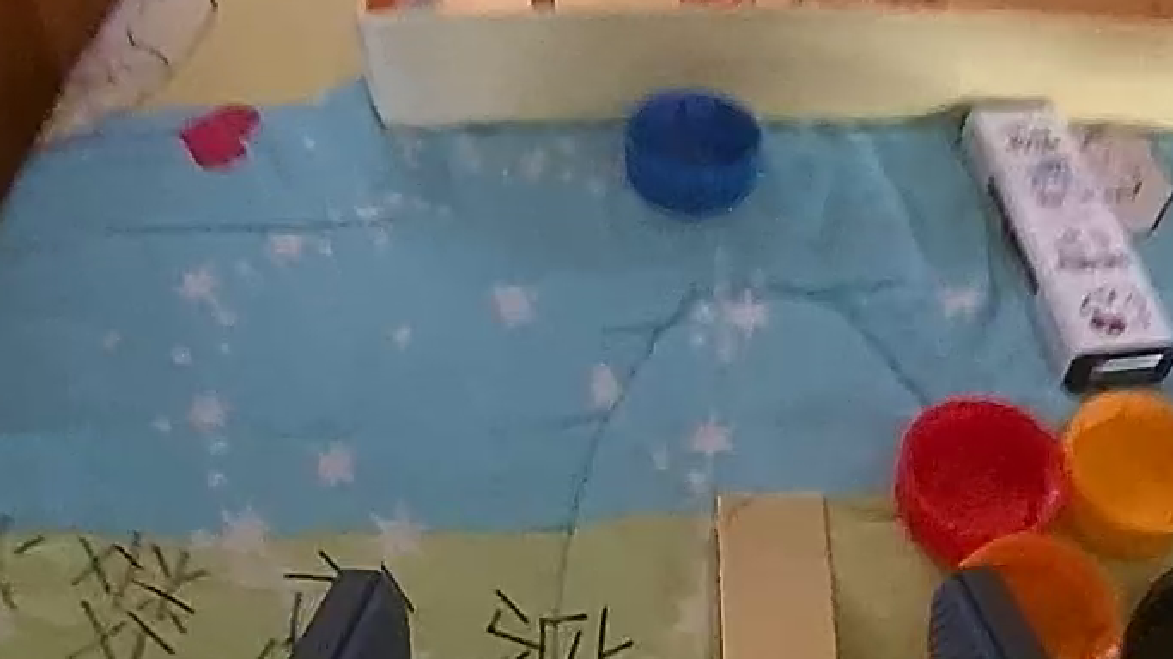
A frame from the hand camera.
**Question:** If I poke the right side of the red cap at 974,474, as seen in the image, does it move closer to the blue cap at 687,141?
**Answer:** yes

**Question:** A curtain is raised over the photo from its bottom edge. Which of the red cap at 974,474 or the blue cap at 687,141 gets covered first?
**Answer:** the red cap

**Question:** Pulling the red cap at 974,474 to centre it in the picture: is the trailing edge its left or right side?
**Answer:** right

